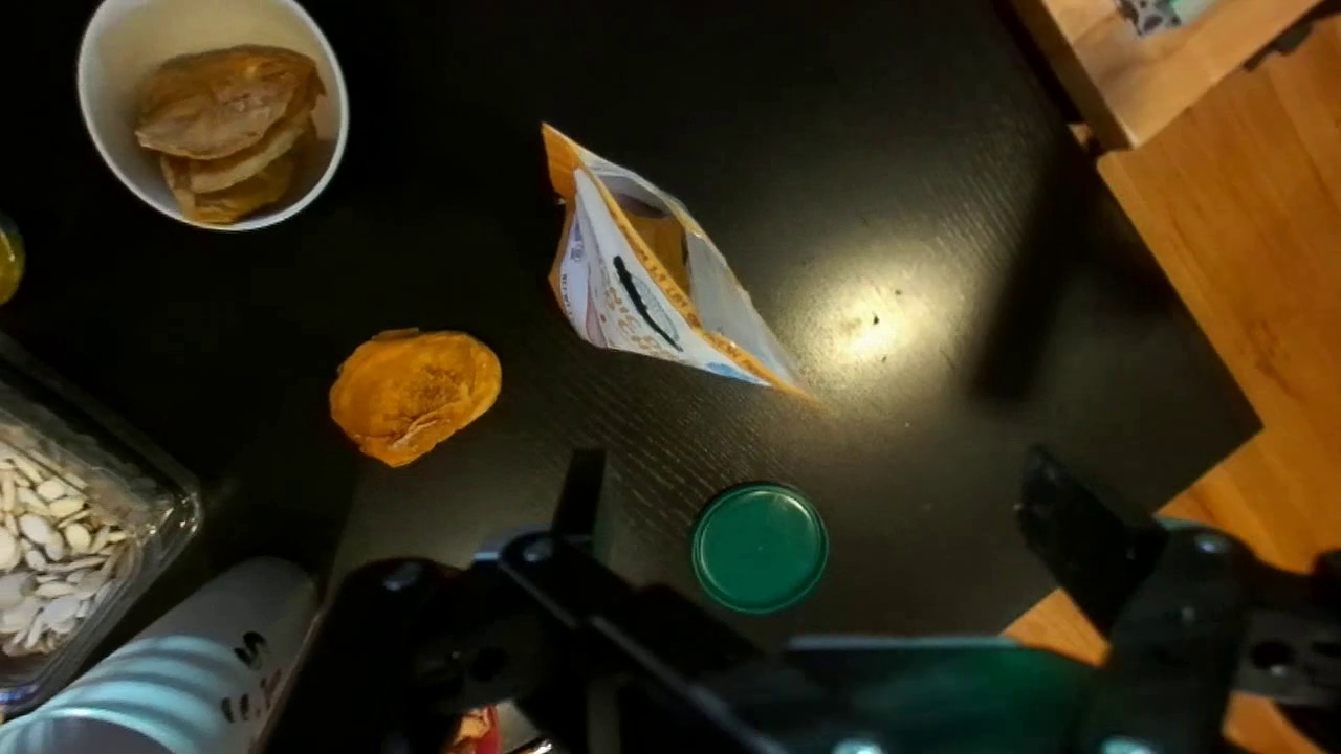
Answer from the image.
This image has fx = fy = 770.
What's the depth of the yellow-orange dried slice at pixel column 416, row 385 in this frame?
44.9 centimeters

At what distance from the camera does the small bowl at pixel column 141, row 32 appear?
35.9 centimeters

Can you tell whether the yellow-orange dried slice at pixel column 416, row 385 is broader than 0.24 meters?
no

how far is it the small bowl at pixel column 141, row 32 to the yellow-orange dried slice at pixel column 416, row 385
21.2 centimeters

